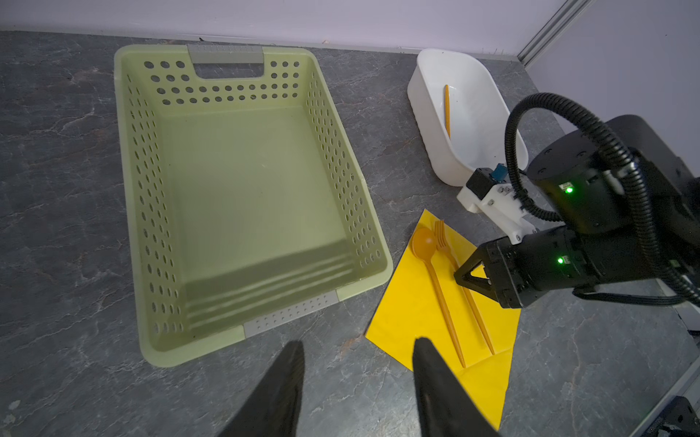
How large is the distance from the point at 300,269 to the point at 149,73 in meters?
0.267

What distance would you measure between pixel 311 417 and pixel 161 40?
1.692 feet

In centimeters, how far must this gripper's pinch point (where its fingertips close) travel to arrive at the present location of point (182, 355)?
15.4

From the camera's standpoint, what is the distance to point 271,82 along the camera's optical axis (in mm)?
337

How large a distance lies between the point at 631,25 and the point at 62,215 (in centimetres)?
101.6

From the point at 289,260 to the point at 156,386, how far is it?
16.2cm

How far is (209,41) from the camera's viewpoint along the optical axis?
408mm

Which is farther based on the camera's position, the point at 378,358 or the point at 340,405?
the point at 378,358

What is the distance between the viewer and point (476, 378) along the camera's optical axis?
32.0 centimetres

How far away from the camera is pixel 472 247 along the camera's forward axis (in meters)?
0.395

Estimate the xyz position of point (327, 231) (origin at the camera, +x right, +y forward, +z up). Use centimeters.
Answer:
(-3.6, 33.0, -2.1)

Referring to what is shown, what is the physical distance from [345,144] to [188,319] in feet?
0.792

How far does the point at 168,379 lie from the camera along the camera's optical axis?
234mm

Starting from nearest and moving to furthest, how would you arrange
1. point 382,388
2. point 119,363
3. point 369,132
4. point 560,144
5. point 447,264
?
1. point 560,144
2. point 119,363
3. point 382,388
4. point 447,264
5. point 369,132

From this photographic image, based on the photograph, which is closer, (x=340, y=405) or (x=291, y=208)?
(x=340, y=405)

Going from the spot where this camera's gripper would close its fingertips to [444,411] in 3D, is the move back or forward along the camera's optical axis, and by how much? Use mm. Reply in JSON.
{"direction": "back", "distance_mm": 36}

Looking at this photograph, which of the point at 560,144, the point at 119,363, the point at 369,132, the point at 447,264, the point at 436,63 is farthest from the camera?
the point at 436,63

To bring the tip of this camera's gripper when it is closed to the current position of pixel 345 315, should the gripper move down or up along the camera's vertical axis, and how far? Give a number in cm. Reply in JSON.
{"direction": "down", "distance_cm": 6.4}

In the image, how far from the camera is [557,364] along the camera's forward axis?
14.38 inches

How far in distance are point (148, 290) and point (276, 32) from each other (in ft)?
1.452

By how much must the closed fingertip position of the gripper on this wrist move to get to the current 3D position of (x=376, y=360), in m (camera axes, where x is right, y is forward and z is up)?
(0.026, 0.199, -0.111)

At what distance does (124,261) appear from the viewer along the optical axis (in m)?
0.256

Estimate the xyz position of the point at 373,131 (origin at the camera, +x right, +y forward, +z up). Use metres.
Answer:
(0.033, 0.422, 0.134)

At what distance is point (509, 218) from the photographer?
0.918ft

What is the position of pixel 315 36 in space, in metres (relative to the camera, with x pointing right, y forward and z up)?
(-0.075, 0.474, 0.322)

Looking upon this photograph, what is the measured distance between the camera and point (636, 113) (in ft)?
1.776

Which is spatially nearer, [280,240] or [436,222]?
[280,240]
